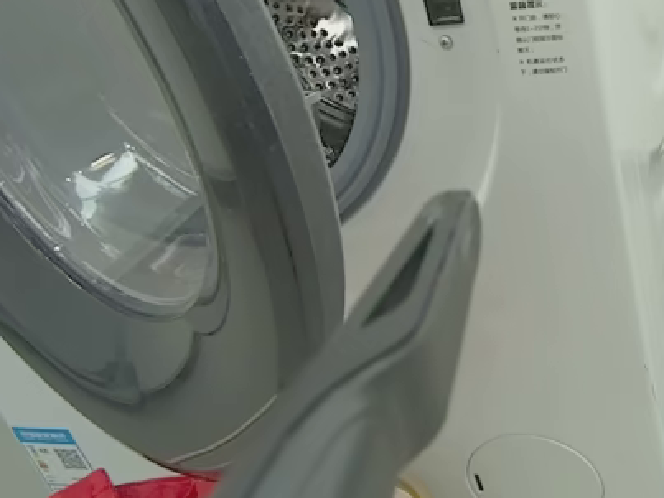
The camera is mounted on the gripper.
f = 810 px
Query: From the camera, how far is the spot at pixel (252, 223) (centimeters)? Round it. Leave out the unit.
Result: 38
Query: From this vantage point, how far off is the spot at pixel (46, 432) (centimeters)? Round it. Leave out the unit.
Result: 90
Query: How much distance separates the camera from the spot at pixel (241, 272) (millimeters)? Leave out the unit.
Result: 412
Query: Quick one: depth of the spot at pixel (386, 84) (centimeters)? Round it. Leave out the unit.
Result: 55
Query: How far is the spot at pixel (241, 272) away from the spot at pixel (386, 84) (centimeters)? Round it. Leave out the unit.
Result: 20
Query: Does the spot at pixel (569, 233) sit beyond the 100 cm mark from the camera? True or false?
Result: false
